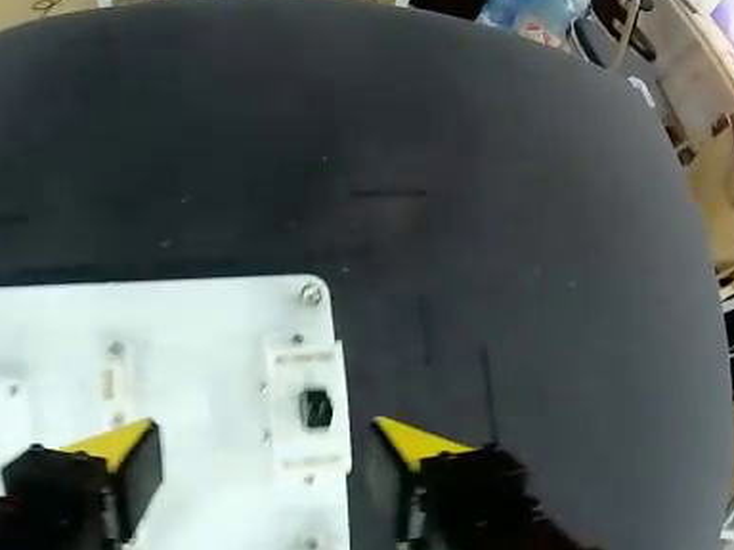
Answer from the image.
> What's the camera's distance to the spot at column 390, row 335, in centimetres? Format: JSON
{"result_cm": 18.6}
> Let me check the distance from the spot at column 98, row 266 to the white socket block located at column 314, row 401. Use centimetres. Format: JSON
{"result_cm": 11.6}
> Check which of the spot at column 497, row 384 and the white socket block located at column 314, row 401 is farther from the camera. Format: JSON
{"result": "spot at column 497, row 384"}
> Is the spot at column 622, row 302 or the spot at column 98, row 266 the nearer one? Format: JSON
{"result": "spot at column 98, row 266"}
